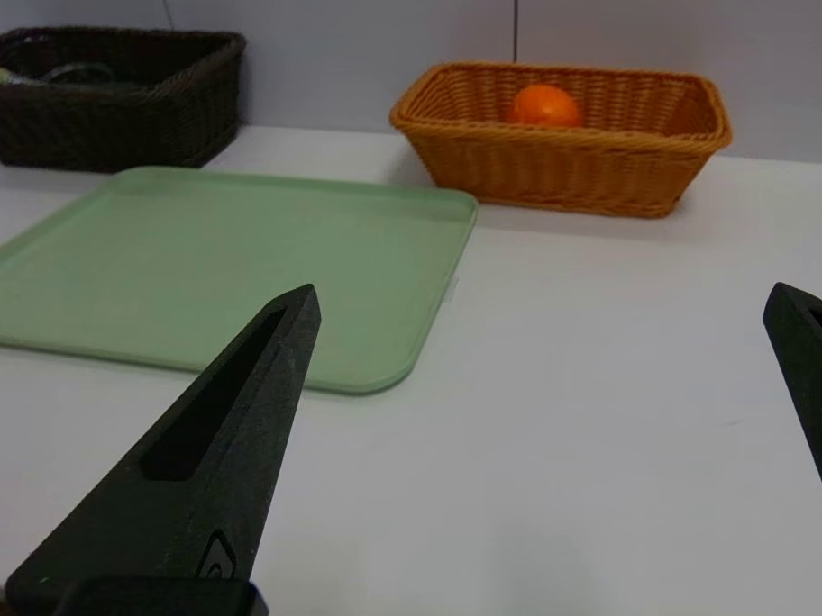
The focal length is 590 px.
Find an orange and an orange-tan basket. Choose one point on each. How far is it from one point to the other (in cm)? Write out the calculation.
Orange: pixel (543, 102), depth ≈ 54.9 cm
Orange-tan basket: pixel (611, 167), depth ≈ 49.4 cm
Offset in the image plane ≈ 9.4 cm
Depth offset = 54.9 − 49.4 = 5.5 cm
Total distance = √(offset in the image plane² + depth offset²) = √(9.4² + 5.5²) = 10.9 cm
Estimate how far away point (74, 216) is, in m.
0.53
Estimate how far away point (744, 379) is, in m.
0.37
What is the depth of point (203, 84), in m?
0.59
